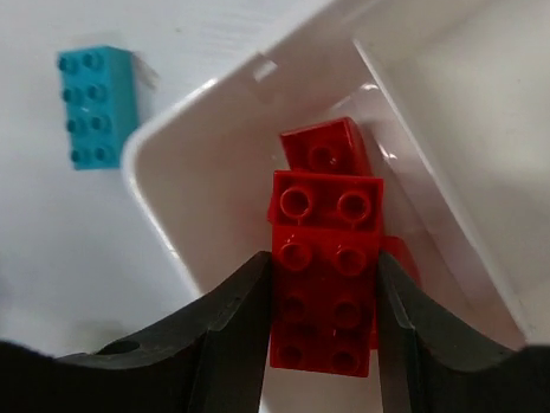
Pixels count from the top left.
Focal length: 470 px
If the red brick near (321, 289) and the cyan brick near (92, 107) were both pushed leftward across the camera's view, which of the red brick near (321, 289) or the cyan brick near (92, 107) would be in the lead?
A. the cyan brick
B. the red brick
A
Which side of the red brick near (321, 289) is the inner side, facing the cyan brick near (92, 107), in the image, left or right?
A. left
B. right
A
